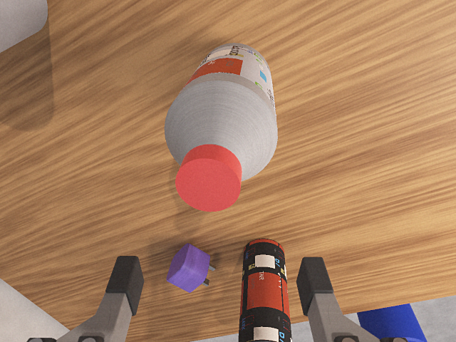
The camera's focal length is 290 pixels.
Prompt: How far must I push the gripper forward so the fingertips line up with the can? Tell me briefly.
Response: Around 9.9 cm forward.

Prompt: How far is the bottle in front of your fingers, counting only the gripper's forward direction? Tell me briefly.
Response: That'd be 5.9 cm.

Prompt: Give me the side offset to point (80, 247), measured from the fingertips. Tell me briefly.
Response: About 20.7 cm left, I think.

Prompt: Is point (102, 27) on the gripper's right or left side? Tell me briefly.
Response: Left!

Prompt: The gripper tips — how far from the charger? Tell me briefly.
Response: It measures 26.0 cm.

Prompt: 50 cm forward along the gripper axis — would that still leave it short of point (80, 247)? (Y/N)
Response: N

Prompt: The can is on the left or the right of the end effector? Tell me briefly.
Response: right

